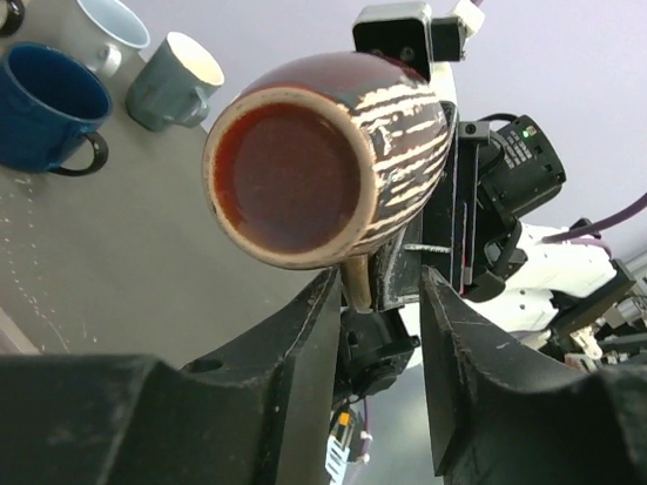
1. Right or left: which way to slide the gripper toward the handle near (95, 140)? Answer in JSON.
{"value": "left"}
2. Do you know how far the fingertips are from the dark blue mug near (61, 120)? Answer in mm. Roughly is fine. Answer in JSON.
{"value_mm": 375}
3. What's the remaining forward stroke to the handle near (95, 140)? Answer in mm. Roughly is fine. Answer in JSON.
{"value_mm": 236}
